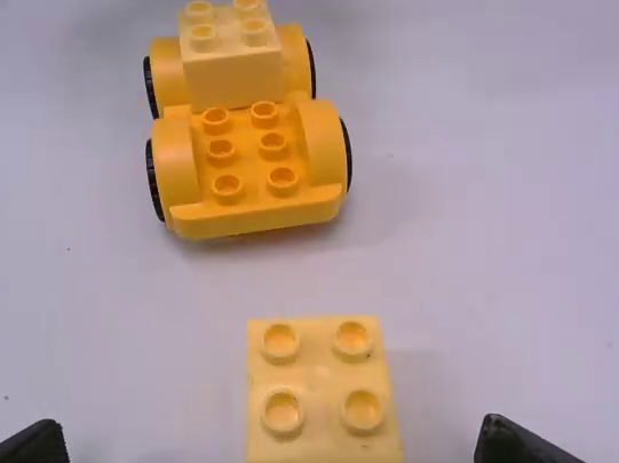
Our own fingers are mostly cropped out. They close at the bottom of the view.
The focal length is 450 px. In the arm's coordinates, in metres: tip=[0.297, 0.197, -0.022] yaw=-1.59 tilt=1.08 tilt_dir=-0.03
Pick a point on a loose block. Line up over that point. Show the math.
Loose block: at (324, 458)
Spot straight below the gripper: (270, 444)
Error right in the picture ≈ 0.011 m
Error up in the picture ≈ -0.005 m
Picture right, in the arm's axes = (cos(yaw), sin(yaw)) = (cos(-1.59), sin(-1.59)) = (-0.019, -1.000)
Picture up, in the arm's axes = (-sin(yaw), cos(yaw)) = (1.000, -0.019)
Move = error right × picture right + error up × picture up = 0.011 × (-0.019, -1.000) + (-0.005) × (1.000, -0.019) = (-0.005, -0.011) m
New position = tip + move = (0.297, 0.197) + (-0.005, -0.011) = (0.292, 0.186) m
Distance to move = √((-0.005)² + (-0.011)²) = 0.012 m
Lined up before the move (within 0.02 m)? 0.012 < 0.02, so yes
